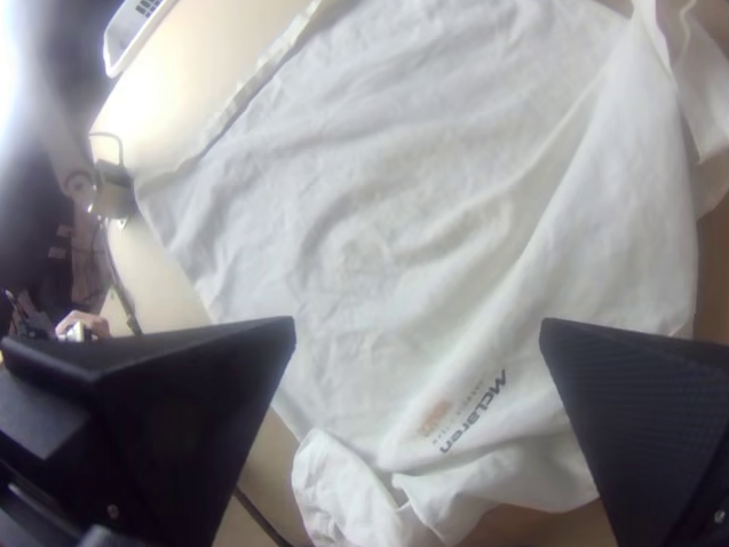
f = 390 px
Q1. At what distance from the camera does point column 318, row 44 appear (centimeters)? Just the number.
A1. 38.0

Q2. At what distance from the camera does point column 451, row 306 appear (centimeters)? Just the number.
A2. 30.6

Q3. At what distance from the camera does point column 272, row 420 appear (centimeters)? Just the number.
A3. 37.4

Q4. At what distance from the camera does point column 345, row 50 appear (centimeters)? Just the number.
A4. 36.4

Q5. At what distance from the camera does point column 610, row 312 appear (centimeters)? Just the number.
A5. 21.8

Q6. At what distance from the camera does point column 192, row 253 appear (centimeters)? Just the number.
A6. 43.4

